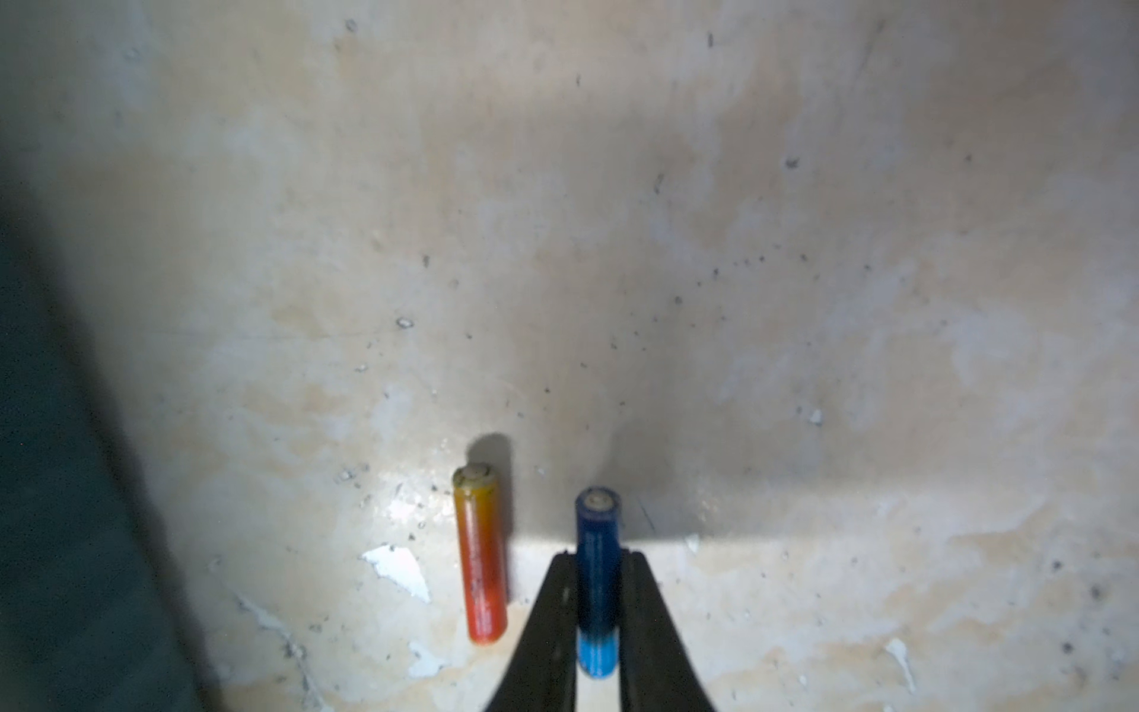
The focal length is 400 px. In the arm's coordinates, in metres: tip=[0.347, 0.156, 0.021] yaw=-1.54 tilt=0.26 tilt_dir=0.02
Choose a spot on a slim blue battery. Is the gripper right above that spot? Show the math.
Slim blue battery: at (598, 523)
Where the gripper would land: (582, 578)
Error right in the image ≈ 0.004 m
Error up in the image ≈ 0.018 m
Image right, in the arm's axes = (cos(yaw), sin(yaw)) = (cos(-1.54), sin(-1.54)) = (0.031, -1.000)
Image up, in the arm's axes = (-sin(yaw), cos(yaw)) = (1.000, 0.031)
Move = error right × image right + error up × image up = 0.004 × (0.031, -1.000) + 0.018 × (1.000, 0.031) = (0.018, -0.003) m
Target = tip + move = (0.347, 0.156) + (0.018, -0.003) = (0.365, 0.153) m
Length of the move = √(0.018² + (-0.003)²) = 0.018 m
Lined up (within 0.02 m)? 0.018 < 0.02, so yes
